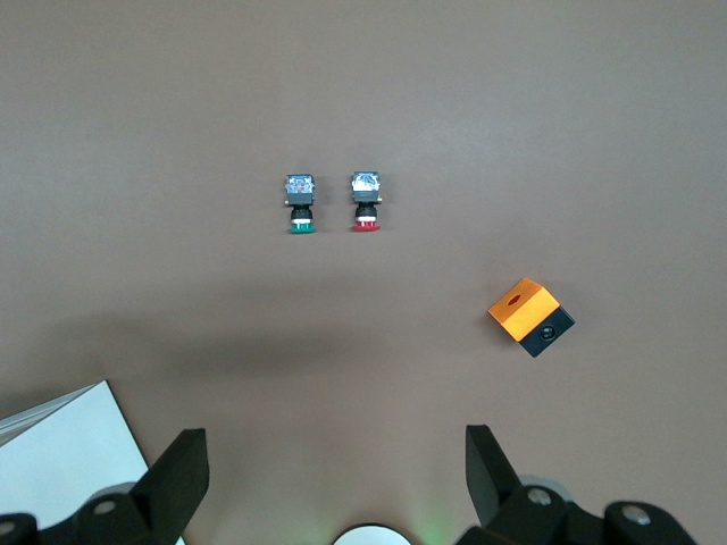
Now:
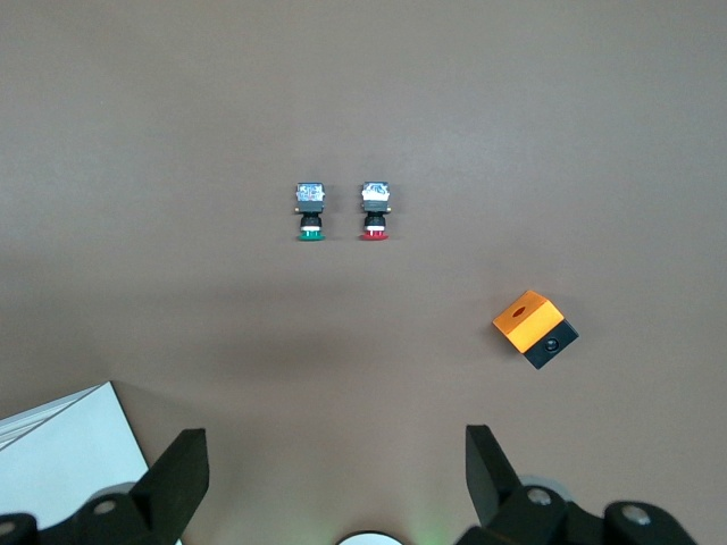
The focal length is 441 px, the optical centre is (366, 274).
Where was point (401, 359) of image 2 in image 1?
[397, 351]
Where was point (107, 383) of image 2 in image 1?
[102, 382]
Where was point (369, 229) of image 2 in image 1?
[361, 220]
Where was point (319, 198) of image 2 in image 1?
[309, 190]
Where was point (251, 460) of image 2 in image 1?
[249, 456]
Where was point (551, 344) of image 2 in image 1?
[547, 332]
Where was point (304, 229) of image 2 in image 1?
[295, 222]
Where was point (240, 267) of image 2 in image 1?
[232, 262]
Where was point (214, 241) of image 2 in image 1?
[205, 236]
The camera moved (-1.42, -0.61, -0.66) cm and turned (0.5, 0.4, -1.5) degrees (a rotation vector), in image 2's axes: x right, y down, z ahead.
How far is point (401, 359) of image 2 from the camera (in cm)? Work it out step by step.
Same point in image 1: (397, 351)
Lens distortion: small
With the camera's turn undone = (397, 351) rotated by (-0.5, -0.4, 1.5) degrees = (392, 356)
Disparity in x = 392 - 401 = -9 px, too small to triangulate
Depth ≈ 66.1 cm
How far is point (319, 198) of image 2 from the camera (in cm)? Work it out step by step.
Same point in image 1: (309, 190)
Lens distortion: small
With the camera's turn undone = (309, 190) rotated by (-0.5, -0.4, 1.5) degrees = (308, 192)
Disparity in x = 308 - 319 = -11 px
Pixels from centre = 308 - 366 = -58 px
Depth = (focal length * move right - pixels from centre * move ahead) / disparity = (441 * (-1.42) - (-58) * (-0.66)) / (-11) = (-626.22 - 38.28) / (-11) = -664.5 / (-11) = 60.4 cm
